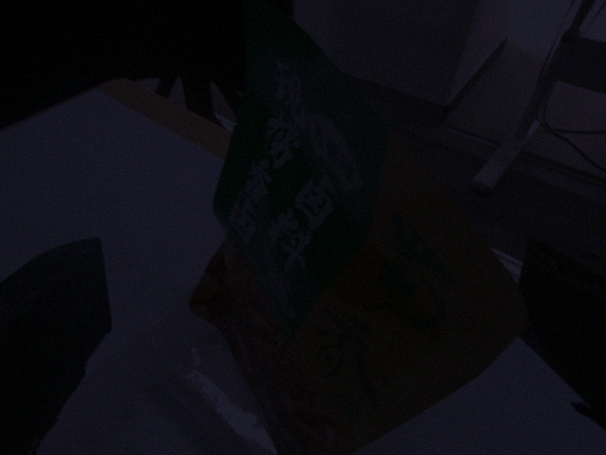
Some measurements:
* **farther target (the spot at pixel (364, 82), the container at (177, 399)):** the spot at pixel (364, 82)
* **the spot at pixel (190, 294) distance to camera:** 28.7 cm
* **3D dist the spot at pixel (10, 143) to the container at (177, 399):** 40.2 cm
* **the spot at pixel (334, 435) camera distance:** 19.9 cm
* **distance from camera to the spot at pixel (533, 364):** 32.5 cm
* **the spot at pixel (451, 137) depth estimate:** 157.7 cm
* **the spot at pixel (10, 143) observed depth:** 47.6 cm
